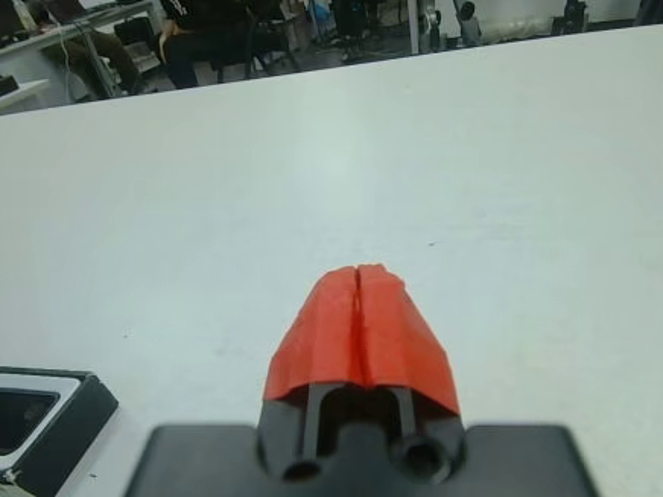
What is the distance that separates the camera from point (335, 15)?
10.818 feet

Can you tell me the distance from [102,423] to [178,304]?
0.269 ft

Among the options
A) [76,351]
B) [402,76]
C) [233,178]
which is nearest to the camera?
[76,351]

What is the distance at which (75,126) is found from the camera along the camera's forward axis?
2.435ft

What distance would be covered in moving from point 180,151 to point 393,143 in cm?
24.1

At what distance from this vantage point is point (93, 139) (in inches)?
25.47

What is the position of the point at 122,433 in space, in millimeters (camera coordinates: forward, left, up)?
(181, 86, -76)

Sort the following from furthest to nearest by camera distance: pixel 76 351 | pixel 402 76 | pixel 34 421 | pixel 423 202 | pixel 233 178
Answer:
pixel 402 76, pixel 233 178, pixel 423 202, pixel 76 351, pixel 34 421

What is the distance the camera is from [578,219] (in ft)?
0.813

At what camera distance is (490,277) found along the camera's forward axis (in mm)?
220

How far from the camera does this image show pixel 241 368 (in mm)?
201

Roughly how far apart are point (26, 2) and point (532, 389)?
3.394m

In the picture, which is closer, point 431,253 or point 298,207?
point 431,253

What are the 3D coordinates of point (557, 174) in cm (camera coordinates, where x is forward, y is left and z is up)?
(29.9, -14.7, 4.8)

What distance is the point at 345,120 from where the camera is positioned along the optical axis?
493 millimetres

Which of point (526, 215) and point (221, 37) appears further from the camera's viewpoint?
point (221, 37)

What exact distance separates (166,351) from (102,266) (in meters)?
0.126

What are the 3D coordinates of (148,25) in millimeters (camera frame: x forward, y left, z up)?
(3362, 1220, 1475)

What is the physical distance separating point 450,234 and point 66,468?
0.705 feet

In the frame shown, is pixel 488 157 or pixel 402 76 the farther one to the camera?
pixel 402 76

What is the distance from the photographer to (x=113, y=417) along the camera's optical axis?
19.1cm

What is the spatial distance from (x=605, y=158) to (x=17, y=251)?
437 millimetres

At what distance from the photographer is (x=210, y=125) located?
0.583 meters
